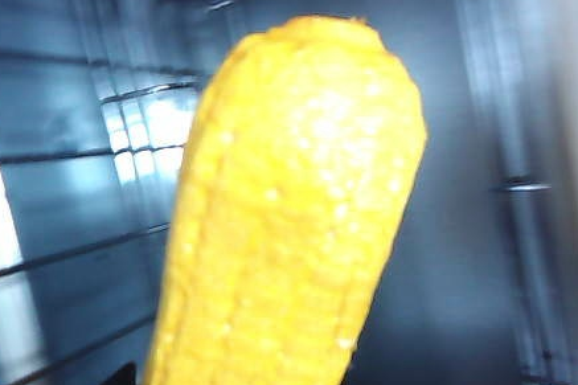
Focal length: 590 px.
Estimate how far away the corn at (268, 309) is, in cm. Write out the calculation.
Physical size: about 3.4 cm
Edge pixels: (162, 281), (358, 333)
Size in pixels = sqrt((358 - 162)^2 + (333 - 281)^2) = 203 px
Depth = focal length * physical size / size in pixels = 590 * 3.4 / 203 = 9.9 cm
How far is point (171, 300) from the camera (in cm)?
10.0
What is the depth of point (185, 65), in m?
0.311
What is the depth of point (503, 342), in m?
0.292
